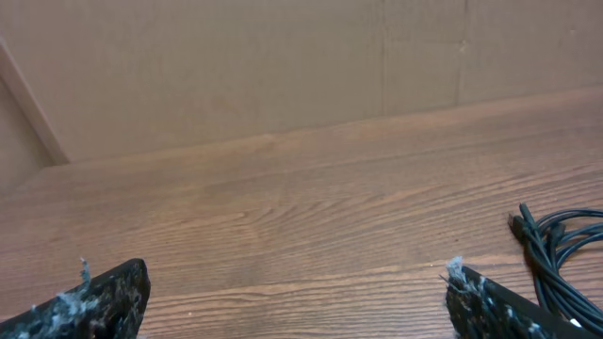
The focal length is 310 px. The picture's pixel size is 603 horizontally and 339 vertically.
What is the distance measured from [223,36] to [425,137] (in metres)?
0.389

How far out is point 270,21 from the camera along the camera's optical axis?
1.721 ft

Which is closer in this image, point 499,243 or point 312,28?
point 499,243

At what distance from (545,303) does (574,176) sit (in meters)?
0.213

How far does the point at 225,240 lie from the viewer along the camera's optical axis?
366mm

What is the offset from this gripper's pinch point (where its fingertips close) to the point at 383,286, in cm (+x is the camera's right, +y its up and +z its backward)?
(7.5, -7.3, -18.4)

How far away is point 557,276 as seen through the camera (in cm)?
24.5

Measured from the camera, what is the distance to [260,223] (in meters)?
0.384

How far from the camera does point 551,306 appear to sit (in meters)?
0.238

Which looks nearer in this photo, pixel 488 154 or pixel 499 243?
pixel 499 243

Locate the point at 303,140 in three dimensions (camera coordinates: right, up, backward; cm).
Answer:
(0.2, 5.5, -56.8)

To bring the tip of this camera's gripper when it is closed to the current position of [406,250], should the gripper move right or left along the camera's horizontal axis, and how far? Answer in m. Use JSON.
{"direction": "right", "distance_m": 0.107}

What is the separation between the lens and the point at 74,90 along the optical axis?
1.890 ft

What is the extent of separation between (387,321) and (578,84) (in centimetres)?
65.8

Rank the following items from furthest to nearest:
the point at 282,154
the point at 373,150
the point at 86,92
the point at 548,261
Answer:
the point at 86,92 > the point at 282,154 > the point at 373,150 > the point at 548,261

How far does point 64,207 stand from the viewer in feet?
1.618

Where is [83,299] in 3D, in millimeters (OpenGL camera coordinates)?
(-49, -29, -68)

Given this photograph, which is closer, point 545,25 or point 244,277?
point 244,277

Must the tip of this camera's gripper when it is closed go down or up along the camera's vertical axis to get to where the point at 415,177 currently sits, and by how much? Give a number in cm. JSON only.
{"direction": "up", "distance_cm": 2.4}

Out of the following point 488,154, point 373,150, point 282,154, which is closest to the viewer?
point 488,154

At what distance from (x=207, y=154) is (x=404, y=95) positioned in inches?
15.70

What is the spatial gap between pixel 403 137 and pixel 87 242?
500 mm

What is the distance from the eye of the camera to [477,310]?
80 mm

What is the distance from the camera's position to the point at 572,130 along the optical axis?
1.506 feet

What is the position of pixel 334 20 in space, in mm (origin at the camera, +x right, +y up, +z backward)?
(54, 260, -527)

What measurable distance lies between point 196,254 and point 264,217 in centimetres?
9.2

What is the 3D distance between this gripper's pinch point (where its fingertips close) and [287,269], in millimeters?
229
